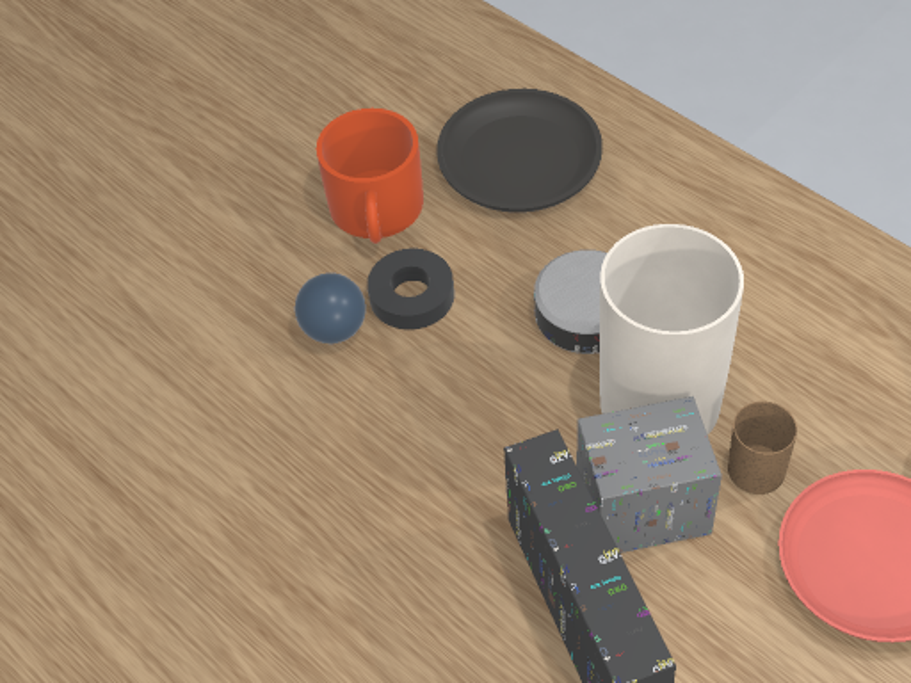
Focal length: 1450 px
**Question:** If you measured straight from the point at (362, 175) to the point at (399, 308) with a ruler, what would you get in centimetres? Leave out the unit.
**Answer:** 16.9

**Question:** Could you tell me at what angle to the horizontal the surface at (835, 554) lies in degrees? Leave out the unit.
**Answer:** 0

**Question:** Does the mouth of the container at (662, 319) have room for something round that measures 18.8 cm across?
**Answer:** No.

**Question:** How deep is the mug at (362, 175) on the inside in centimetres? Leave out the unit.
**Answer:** 7.0

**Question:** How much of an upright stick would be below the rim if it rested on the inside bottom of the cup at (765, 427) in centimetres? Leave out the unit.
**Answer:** 5.6

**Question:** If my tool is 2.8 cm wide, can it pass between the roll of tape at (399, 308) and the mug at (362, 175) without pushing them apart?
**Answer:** No.

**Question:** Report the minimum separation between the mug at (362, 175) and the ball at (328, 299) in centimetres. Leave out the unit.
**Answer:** 4.6

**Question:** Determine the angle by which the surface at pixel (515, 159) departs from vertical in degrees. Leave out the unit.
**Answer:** 90

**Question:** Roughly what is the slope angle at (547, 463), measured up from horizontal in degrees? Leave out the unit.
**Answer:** 0

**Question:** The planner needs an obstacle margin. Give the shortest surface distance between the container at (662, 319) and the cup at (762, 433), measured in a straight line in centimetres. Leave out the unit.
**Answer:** 2.2

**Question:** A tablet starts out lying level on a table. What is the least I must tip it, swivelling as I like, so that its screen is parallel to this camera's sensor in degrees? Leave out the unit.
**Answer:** 37

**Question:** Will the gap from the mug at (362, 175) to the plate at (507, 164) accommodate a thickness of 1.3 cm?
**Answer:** Yes.

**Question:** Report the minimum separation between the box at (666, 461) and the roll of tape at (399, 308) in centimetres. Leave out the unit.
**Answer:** 18.7

